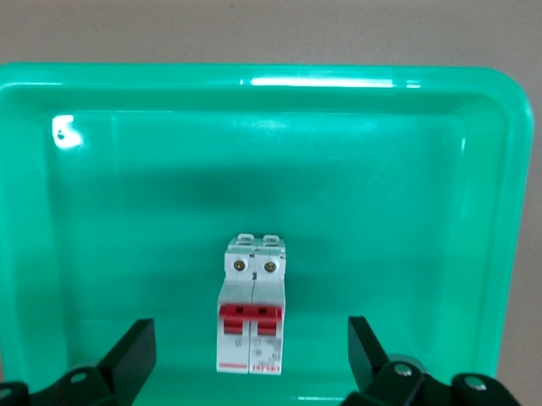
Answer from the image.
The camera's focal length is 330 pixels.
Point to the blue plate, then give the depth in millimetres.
The camera can't see the blue plate from here.

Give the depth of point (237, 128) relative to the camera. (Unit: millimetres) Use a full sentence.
From where the picture was taken, point (237, 128) is about 216 millimeters away.

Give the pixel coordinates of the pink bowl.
There isn't a pink bowl in this view.

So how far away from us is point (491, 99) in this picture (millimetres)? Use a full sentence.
The range from the camera to point (491, 99) is 185 millimeters.

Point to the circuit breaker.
(252, 315)

